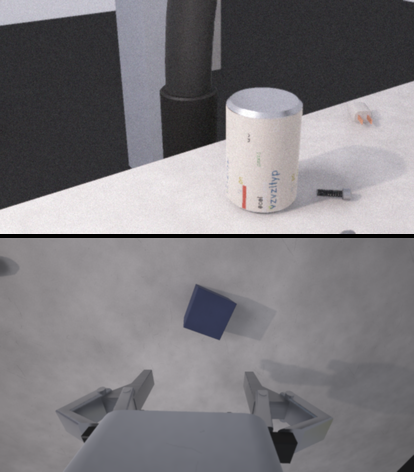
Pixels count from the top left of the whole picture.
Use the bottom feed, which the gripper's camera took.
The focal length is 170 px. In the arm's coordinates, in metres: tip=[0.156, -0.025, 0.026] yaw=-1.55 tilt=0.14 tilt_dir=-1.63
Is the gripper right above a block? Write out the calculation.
Block: pixel (208, 312)
Where the gripper would land: (193, 336)
Gap right in the picture ~ 0.014 m
Gap up in the picture ~ 0.037 m
Picture right, in the arm's axes = (cos(yaw), sin(yaw)) = (cos(-1.55), sin(-1.55)) = (0.021, -1.000)
Picture up, in the arm's axes = (-sin(yaw), cos(yaw)) = (1.000, 0.021)
Move = gap right * picture right + gap up * picture up = 0.014 * (0.021, -1.000) + 0.037 * (1.000, 0.021) = (0.037, -0.013) m
New position = tip + move = (0.156, -0.025) + (0.037, -0.013) = (0.193, -0.038) m
Distance to move = sqrt(0.037**2 + (-0.013)**2) = 0.039 m
Lined up (within 0.02 m)? 0.039 >= 0.02, so no
